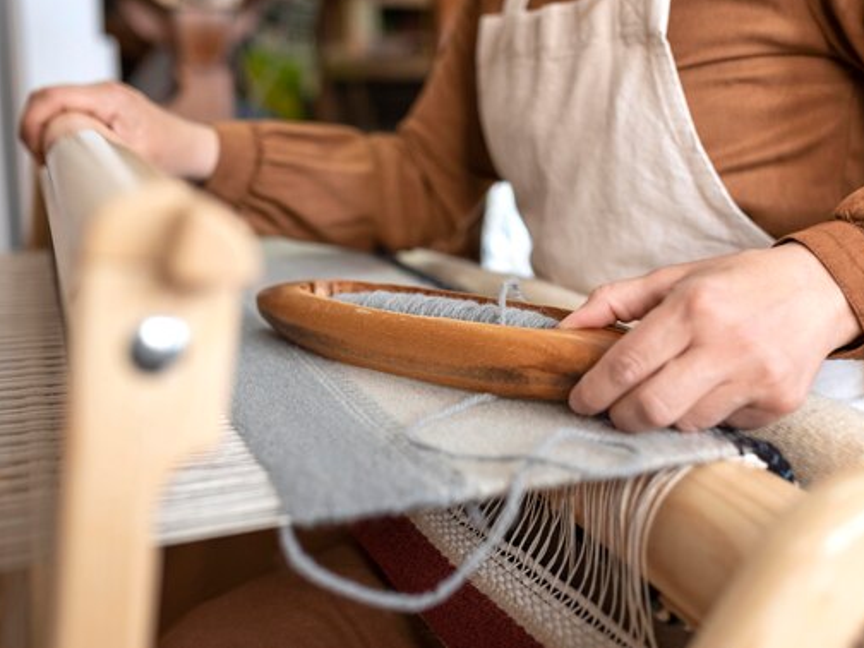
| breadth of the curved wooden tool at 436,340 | 5.5 centimeters. |
